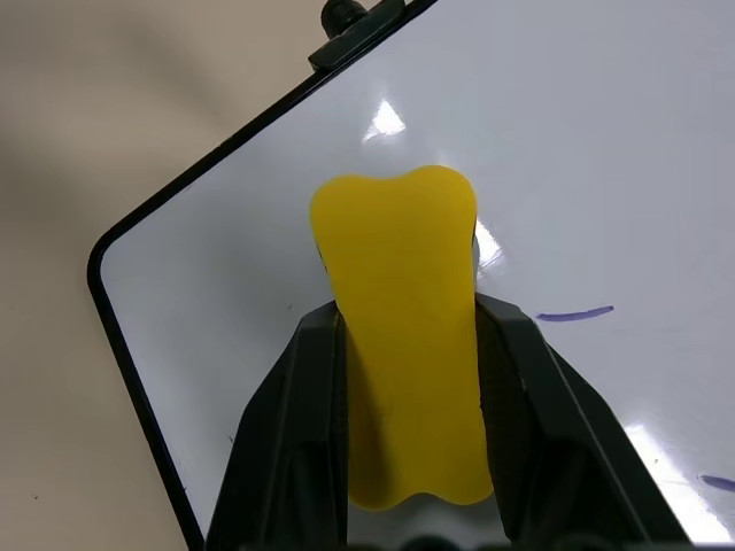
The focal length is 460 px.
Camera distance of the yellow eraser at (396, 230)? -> 9.0 centimeters
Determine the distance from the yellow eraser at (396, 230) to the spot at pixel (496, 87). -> 5.3 centimeters
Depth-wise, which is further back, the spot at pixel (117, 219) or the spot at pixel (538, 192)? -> the spot at pixel (117, 219)
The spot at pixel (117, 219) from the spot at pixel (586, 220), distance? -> 13.1 centimeters
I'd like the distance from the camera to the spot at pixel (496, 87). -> 11.4 centimeters
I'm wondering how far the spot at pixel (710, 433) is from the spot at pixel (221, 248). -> 11.9 centimeters
